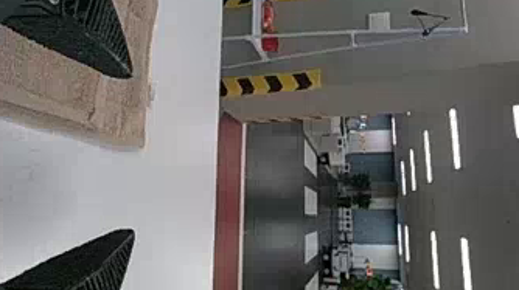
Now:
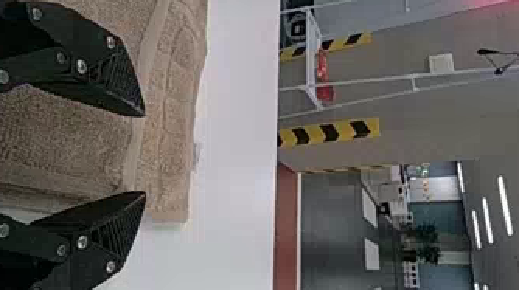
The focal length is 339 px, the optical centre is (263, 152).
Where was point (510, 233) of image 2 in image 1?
[430, 181]
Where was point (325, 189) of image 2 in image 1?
[269, 140]
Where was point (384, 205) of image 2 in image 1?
[324, 155]
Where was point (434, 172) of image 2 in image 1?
[371, 126]
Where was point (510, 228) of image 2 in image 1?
[430, 177]
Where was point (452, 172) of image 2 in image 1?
[387, 126]
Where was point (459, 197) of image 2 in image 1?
[391, 149]
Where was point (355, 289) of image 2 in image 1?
[294, 231]
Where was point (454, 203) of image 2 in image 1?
[386, 155]
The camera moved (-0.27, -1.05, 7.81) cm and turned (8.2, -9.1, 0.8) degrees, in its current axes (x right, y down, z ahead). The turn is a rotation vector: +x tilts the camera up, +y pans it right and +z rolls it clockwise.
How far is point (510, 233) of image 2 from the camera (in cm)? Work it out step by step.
Same point in image 1: (430, 181)
Lens distortion: small
Corrected for the turn = (430, 181) rotated by (-8.2, 9.1, -0.8) degrees = (509, 233)
Parallax in x = 509 - 510 = -1 px, too small to triangulate
Depth ~ 687.3 cm
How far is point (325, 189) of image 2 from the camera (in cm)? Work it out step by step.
Same point in image 1: (269, 140)
Lens distortion: small
Corrected for the turn = (269, 140) rotated by (-8.2, 9.1, -0.8) degrees = (324, 188)
Parallax in x = 324 - 325 = -1 px, too small to triangulate
Depth ~ 397.6 cm
